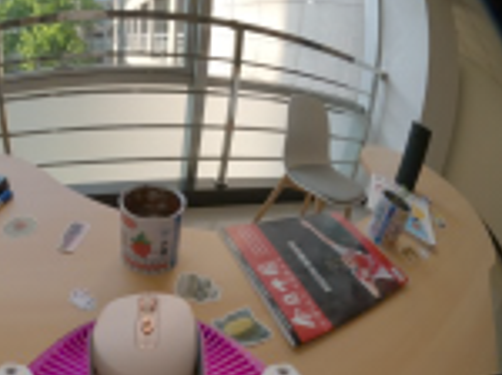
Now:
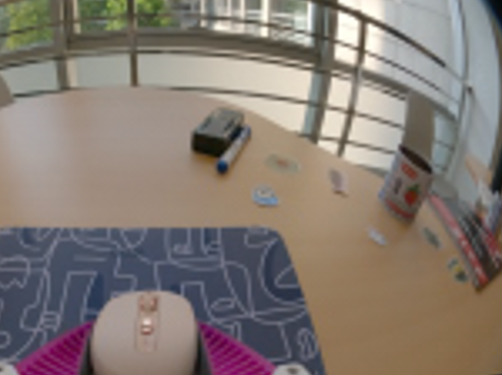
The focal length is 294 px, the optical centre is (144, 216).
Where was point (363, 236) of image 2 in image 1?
[61, 299]
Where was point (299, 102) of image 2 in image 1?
[175, 126]
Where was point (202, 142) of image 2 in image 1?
out of view
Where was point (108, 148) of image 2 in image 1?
out of view
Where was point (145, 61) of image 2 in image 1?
[15, 108]
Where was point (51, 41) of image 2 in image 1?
out of view
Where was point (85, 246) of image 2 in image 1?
out of view
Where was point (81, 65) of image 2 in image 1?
out of view
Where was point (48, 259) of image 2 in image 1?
out of view
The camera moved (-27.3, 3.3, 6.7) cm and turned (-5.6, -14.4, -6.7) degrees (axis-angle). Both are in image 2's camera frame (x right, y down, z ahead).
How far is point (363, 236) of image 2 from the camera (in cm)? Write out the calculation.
Same point in image 1: (61, 299)
Lens distortion: too large to triangulate
Estimated depth: about 26.8 cm
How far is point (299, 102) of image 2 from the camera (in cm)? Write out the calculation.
Same point in image 1: (175, 126)
Lens distortion: too large to triangulate
Estimated depth: about 147.1 cm
